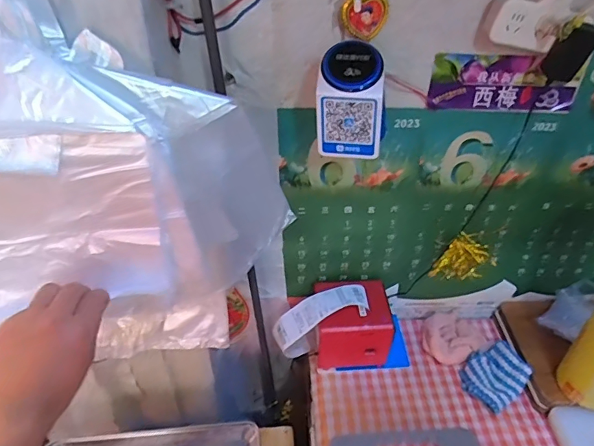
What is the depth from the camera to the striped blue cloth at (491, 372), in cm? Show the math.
Opposite edges: (470, 395), (517, 353)
Actual size across the view ≈ 11.0 cm
Size in the image = √((517 − 470)² + (395 − 353)²) = 63 px
Focal length ≈ 470 px
Distance from the camera = focal length × actual size ÷ size in the image = 470 × 11.0 ÷ 63 = 82.1 cm
